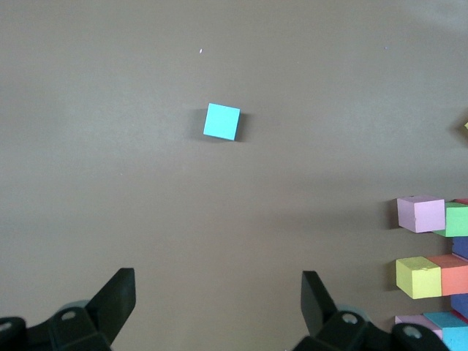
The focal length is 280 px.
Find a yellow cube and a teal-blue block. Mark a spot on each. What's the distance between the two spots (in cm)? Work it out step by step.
Yellow cube: pixel (418, 276), depth ≈ 56.8 cm
Teal-blue block: pixel (221, 122), depth ≈ 53.3 cm
Offset across the image ≈ 49.8 cm
Depth offset = 56.8 - 53.3 = 3.5 cm
Total distance = √(offset across the image² + depth offset²) = √(49.8² + 3.5²) = 49.9 cm
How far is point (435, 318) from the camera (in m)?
0.61
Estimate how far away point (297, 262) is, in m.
0.62
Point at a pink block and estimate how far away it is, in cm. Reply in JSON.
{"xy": [421, 213], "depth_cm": 55.1}
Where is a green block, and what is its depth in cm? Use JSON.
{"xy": [455, 211], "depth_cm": 55.1}
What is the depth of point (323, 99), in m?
0.59
